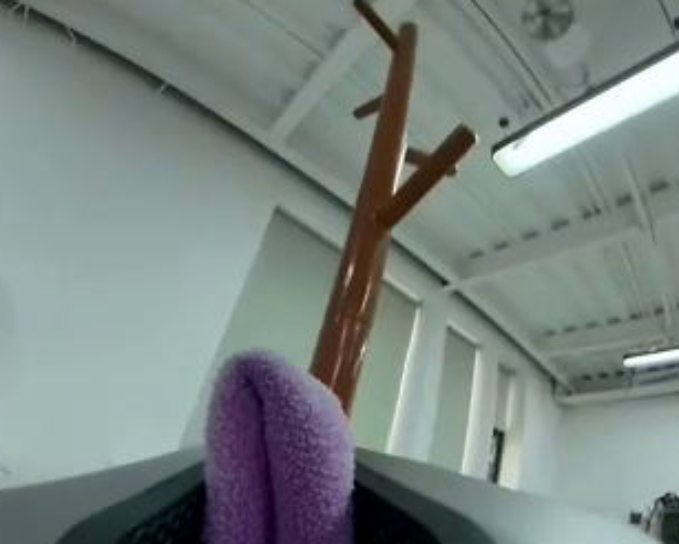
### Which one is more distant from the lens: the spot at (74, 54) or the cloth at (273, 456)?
spot at (74, 54)

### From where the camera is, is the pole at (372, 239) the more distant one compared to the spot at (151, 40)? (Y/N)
N

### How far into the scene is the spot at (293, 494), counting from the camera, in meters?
0.063

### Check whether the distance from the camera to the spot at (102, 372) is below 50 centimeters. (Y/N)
N

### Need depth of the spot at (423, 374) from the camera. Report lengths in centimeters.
239.6

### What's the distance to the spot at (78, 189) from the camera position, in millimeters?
1255

